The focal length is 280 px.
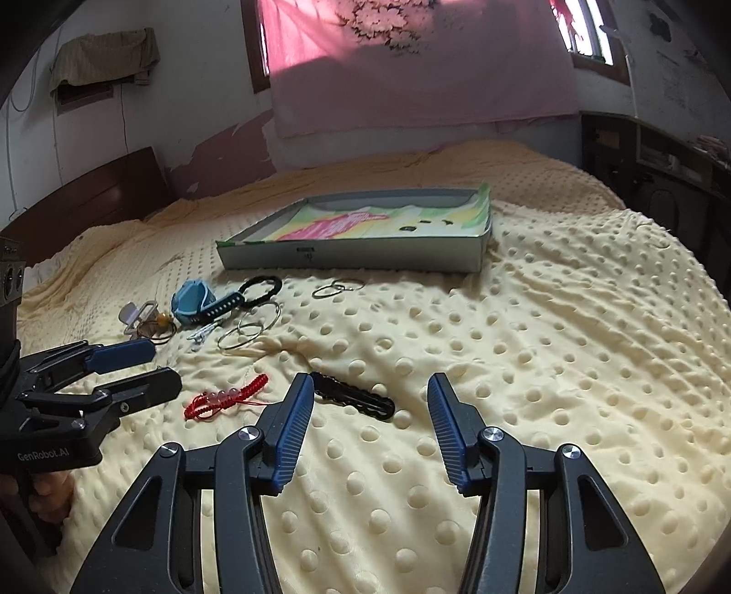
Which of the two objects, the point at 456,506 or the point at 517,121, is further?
the point at 517,121

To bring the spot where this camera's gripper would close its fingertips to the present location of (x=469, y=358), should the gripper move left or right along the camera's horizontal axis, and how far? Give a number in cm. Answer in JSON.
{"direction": "right", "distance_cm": 6.1}

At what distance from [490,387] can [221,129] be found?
1646 millimetres

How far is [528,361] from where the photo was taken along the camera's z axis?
0.485ft

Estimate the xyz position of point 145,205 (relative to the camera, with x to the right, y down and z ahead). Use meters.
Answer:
(-1.343, -0.621, 1.223)

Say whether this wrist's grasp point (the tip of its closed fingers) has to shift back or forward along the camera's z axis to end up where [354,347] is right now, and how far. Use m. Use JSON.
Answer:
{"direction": "forward", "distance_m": 0.048}

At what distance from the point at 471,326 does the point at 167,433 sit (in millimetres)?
224

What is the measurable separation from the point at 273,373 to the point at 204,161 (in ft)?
5.477

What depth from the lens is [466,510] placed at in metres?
0.092

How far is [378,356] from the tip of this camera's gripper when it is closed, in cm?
3.8

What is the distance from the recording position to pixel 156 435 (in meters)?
0.138

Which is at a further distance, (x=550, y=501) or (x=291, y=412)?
(x=291, y=412)

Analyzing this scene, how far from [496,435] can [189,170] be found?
1912 millimetres

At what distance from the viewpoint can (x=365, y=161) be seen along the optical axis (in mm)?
1058

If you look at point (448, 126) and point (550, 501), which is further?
point (448, 126)

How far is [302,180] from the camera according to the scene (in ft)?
3.555

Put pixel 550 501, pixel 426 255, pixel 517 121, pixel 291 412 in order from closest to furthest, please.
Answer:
1. pixel 550 501
2. pixel 291 412
3. pixel 426 255
4. pixel 517 121

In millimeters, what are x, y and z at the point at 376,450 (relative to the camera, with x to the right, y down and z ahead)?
(4, 71, 128)

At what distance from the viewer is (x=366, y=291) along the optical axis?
234 millimetres

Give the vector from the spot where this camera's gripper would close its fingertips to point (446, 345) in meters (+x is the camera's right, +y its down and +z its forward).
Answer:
(0.049, -0.013, 0.042)

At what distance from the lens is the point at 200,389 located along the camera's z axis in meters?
0.174

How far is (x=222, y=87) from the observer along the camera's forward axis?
38.33 inches

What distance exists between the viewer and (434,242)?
9.33 inches

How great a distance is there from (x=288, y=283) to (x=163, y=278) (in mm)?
306

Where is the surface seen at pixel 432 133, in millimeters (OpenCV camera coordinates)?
(265, -713, 967)

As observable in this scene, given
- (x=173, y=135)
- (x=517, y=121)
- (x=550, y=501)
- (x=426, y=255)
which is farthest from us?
(x=173, y=135)

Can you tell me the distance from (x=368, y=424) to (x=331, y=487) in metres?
0.042
